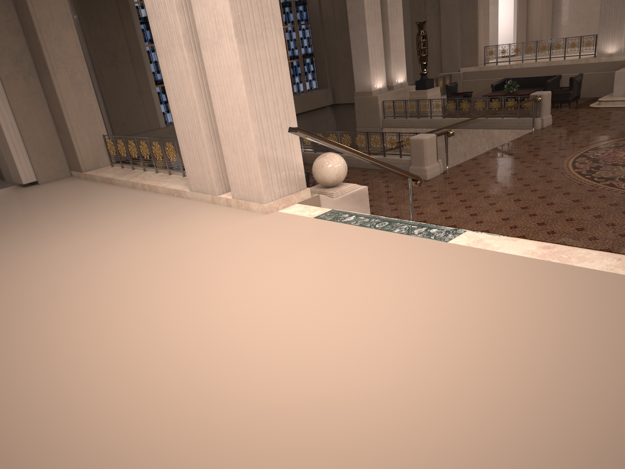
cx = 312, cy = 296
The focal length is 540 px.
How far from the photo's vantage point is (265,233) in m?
5.92

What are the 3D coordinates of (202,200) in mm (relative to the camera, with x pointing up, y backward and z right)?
(1346, -7570, -1551)

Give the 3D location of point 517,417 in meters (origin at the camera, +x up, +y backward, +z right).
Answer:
(-0.61, -2.71, 1.03)

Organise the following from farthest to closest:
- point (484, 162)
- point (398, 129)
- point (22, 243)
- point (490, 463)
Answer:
point (398, 129) > point (484, 162) > point (22, 243) > point (490, 463)

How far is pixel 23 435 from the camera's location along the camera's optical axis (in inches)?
125

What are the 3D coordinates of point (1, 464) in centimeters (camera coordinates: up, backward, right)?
(-92, -296, -171)

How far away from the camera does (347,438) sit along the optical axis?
2.75 meters

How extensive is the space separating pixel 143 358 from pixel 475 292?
2447mm

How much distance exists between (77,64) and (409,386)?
32.1ft

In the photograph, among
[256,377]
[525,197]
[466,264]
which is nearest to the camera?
[256,377]

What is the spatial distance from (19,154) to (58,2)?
2.85 meters

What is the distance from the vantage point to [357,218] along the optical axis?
19.4 ft

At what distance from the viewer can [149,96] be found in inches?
733

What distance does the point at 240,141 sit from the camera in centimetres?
640

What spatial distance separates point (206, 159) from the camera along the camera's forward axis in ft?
23.3

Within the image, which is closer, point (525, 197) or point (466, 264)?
point (466, 264)

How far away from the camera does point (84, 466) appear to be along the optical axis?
2838 mm

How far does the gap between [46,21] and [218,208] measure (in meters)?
5.59

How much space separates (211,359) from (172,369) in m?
0.26

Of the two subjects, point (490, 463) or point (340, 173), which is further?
point (340, 173)

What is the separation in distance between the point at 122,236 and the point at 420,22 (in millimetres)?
12429

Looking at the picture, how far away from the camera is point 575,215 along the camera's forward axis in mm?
7742

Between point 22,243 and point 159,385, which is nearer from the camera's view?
point 159,385
